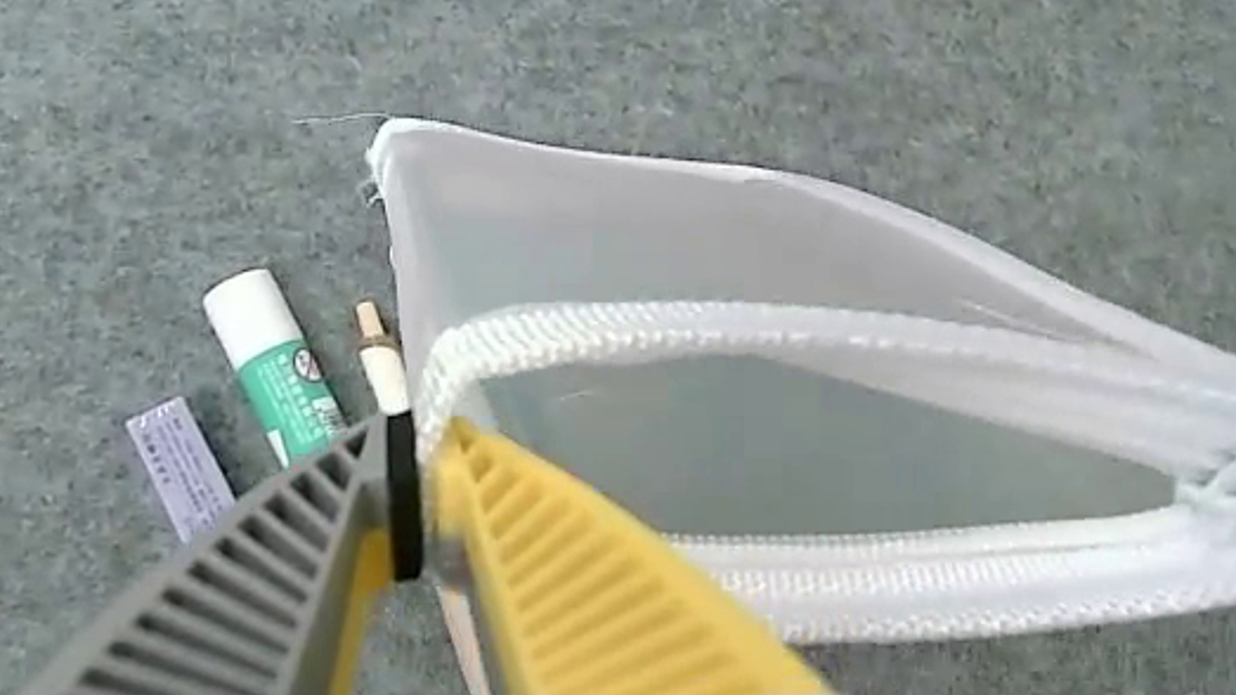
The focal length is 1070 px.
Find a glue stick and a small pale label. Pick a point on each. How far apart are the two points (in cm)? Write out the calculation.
Glue stick: pixel (277, 367), depth ≈ 27.3 cm
Small pale label: pixel (180, 464), depth ≈ 26.2 cm
Difference across the image ≈ 3.1 cm
Depth difference = 27.3 - 26.2 = 1.1 cm
Straight-line distance = √(difference across the image² + depth difference²) = √(3.1² + 1.1²) = 3.3 cm
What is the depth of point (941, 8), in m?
0.381
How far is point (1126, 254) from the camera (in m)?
0.362
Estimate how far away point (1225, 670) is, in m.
0.319
